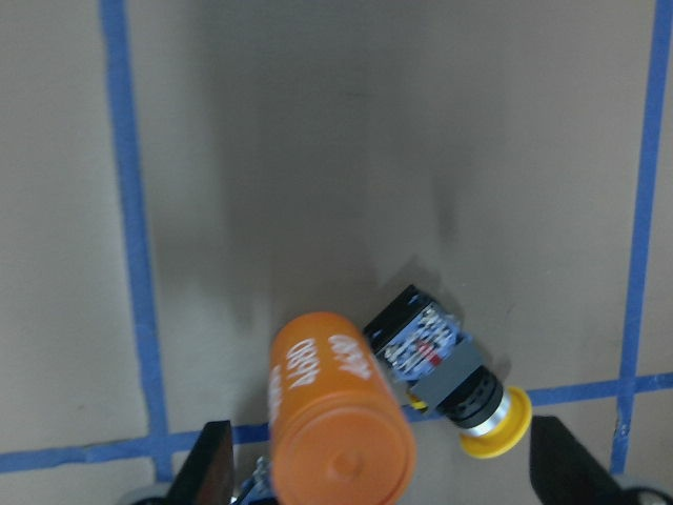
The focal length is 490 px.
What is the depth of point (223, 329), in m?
0.224
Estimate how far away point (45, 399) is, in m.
0.217
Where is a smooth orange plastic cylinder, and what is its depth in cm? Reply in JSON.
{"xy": [342, 439], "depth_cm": 15.4}
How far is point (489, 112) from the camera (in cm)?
22.1
